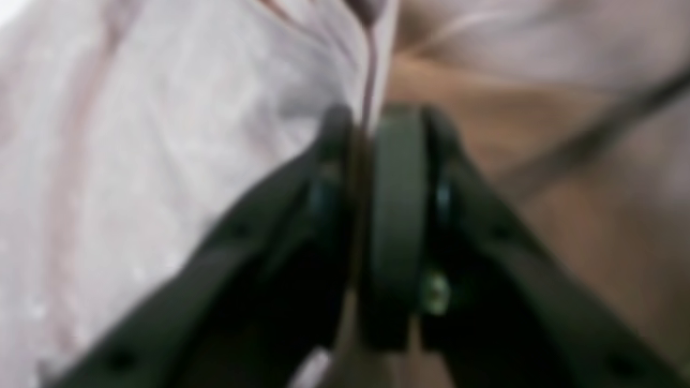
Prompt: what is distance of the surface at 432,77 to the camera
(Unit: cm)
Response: 15.6 centimeters

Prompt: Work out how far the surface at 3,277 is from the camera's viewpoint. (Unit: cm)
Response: 17.0 centimeters

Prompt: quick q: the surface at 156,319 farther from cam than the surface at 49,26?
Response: no

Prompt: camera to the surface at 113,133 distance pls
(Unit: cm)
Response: 17.0 centimeters

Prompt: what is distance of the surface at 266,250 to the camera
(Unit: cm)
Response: 8.4 centimeters

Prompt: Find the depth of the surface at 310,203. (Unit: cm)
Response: 9.6 centimeters

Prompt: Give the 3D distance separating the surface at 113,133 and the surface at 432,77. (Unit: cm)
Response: 9.2 centimeters

